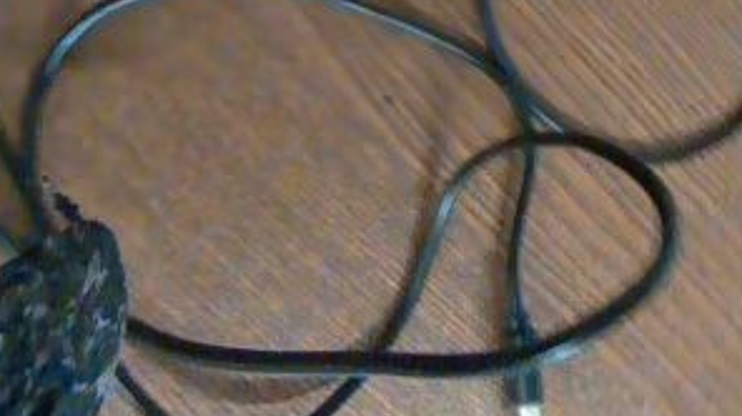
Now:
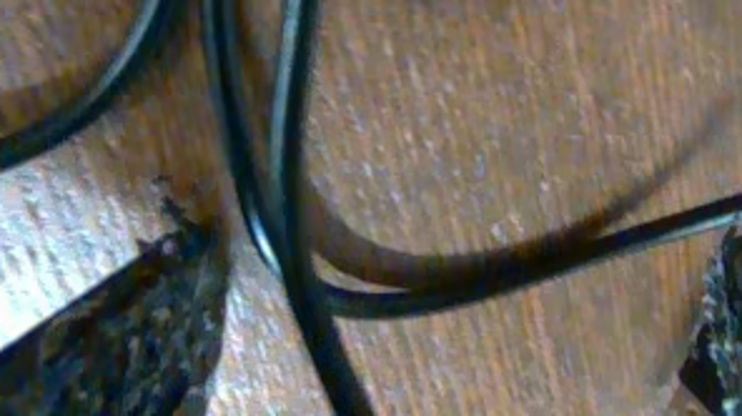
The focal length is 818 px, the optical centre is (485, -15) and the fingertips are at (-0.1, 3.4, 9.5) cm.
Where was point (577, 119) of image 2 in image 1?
[324, 280]
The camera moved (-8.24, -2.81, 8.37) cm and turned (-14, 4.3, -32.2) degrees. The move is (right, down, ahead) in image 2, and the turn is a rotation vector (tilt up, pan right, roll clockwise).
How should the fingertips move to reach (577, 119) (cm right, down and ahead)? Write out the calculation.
Same point in image 1: (324, 280)
Lens distortion: small
Without the rotation = (324, 280) rotated by (14, -4.3, 32.2) degrees = (193, -60)
Disparity in x = 193 - 577 = -384 px
Pixels from centre = 193 - 485 = -292 px
Depth = (focal length × move right - pixels from centre × move ahead) / disparity = (818 × (-8.24) - (-292) × 8.37) / (-384) = (-6740.32 - (-2444.04)) / (-384) = -4296.28 / (-384) = 11.2 cm
Right of the camera = (x - centre x) × depth / focal length = (577 - 485) × 11.2 / 818 = 1.3 cm
Down from the camera = (y - centre y) × depth / focal length = (119 - (-15)) × 11.2 / 818 = 1.8 cm
Offset = (right, down, depth) - fingertips = (1.3, 1.8, 11.2) - (-0.1, 3.4, 9.5) = (1.4, -1.6, 1.7) cm
Between the fingers? no
